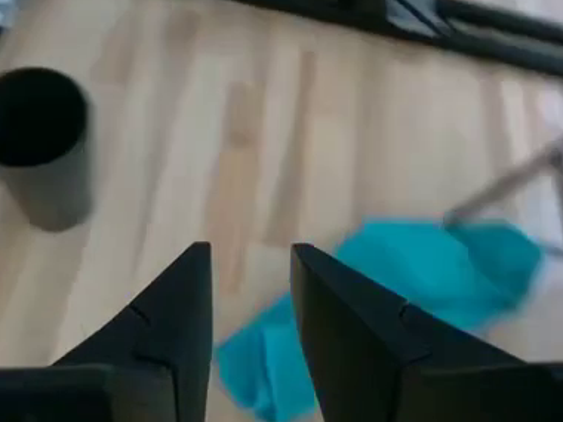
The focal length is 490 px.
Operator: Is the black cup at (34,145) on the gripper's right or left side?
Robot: left
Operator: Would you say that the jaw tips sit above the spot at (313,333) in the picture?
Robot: yes
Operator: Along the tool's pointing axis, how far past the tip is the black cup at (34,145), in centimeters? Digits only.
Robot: 25.6
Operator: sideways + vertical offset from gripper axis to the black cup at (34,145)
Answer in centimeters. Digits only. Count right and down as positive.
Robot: -14.9, 4.7
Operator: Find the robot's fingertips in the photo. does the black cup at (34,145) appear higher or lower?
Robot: higher
